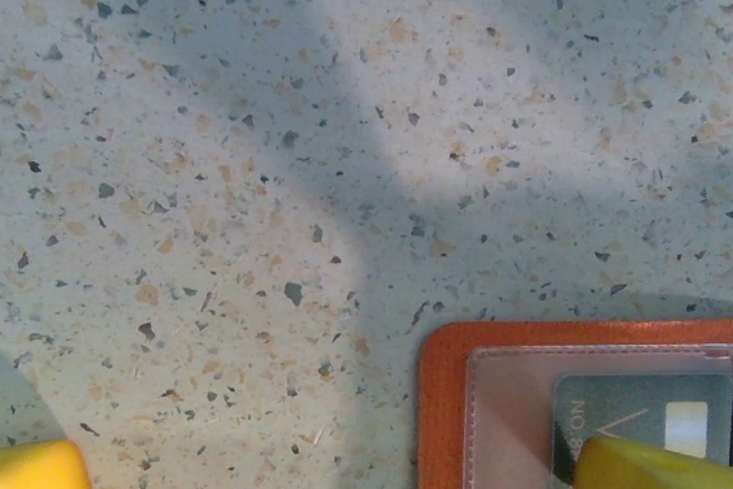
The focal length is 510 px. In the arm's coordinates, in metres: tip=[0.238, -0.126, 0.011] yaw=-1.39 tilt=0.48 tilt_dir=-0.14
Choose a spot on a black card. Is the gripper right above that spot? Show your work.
Black card: at (642, 411)
Going straight down, the gripper lands at: (320, 455)
Offset right in the image ~ 0.066 m
Offset up in the image ~ 0.007 m
Image right, in the arm's axes = (cos(yaw), sin(yaw)) = (cos(-1.39), sin(-1.39)) = (0.180, -0.984)
Image up, in the arm's axes = (-sin(yaw), cos(yaw)) = (0.984, 0.180)
Move = offset right * image right + offset up * image up = 0.066 * (0.180, -0.984) + 0.007 * (0.984, 0.180) = (0.019, -0.064) m
Goal = tip + move = (0.238, -0.126) + (0.019, -0.064) = (0.257, -0.190) m
Length of the move = sqrt(0.019**2 + (-0.064)**2) = 0.067 m
Lined up (within 0.02 m)? 0.067 >= 0.02, so no
